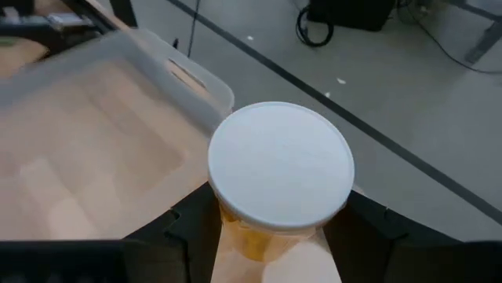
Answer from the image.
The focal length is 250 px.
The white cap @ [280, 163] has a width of 4.5 centimetres.
